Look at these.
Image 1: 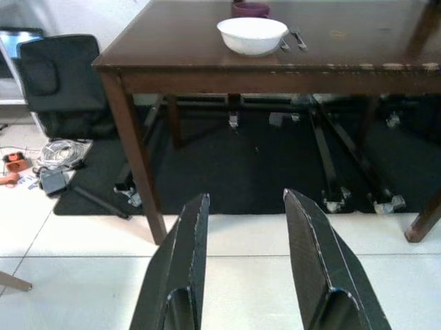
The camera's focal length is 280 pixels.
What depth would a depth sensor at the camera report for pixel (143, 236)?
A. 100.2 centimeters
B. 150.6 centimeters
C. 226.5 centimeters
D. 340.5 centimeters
A
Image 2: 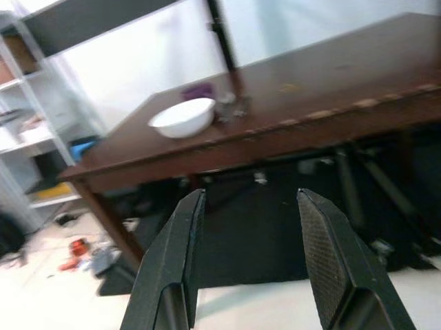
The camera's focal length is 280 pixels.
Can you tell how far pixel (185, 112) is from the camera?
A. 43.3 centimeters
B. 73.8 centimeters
B
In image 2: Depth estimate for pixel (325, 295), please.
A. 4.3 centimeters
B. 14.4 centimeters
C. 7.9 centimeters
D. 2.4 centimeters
C
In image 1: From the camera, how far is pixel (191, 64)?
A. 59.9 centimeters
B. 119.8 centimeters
A
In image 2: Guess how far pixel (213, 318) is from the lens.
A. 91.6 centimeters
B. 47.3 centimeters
A
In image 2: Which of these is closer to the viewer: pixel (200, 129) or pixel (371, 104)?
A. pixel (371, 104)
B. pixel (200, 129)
A
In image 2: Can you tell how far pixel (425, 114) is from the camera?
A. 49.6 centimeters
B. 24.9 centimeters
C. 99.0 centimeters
A
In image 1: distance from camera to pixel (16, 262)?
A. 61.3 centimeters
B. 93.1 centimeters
B
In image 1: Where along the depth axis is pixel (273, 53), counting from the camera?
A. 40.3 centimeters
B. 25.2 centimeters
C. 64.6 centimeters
C
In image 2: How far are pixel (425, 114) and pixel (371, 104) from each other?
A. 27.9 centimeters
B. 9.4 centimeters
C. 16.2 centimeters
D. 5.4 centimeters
B
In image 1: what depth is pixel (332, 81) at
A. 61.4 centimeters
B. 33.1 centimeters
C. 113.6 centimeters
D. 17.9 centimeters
A
